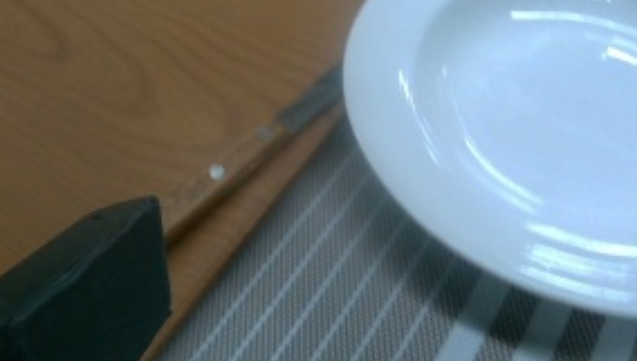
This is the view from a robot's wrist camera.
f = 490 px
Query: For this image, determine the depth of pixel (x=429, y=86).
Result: 8.5 in
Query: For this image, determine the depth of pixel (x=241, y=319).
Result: 7.5 in
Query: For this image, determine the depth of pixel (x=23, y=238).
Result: 8.8 in
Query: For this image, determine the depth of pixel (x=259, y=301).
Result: 7.6 in
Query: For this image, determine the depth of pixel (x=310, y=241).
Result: 8.0 in
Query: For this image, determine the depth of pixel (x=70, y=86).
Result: 10.7 in
